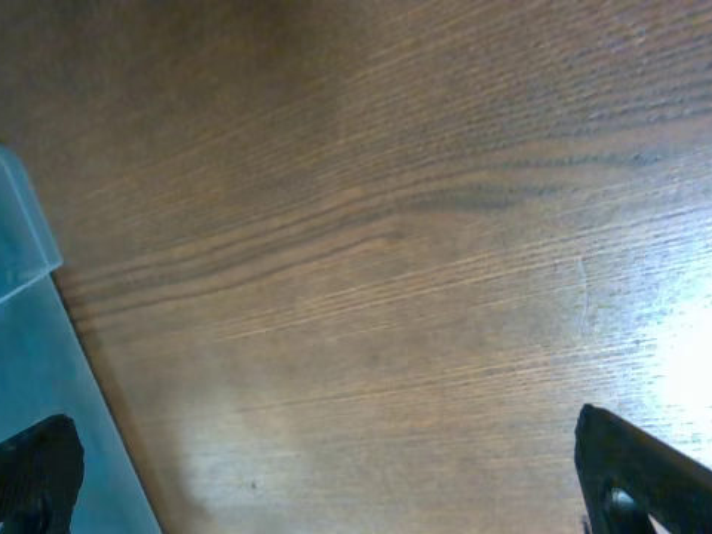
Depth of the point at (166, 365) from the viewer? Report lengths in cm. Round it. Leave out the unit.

27

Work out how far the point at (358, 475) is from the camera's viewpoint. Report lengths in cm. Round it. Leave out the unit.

27

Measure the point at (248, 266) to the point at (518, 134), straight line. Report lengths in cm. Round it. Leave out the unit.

13

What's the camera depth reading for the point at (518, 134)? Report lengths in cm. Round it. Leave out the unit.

19

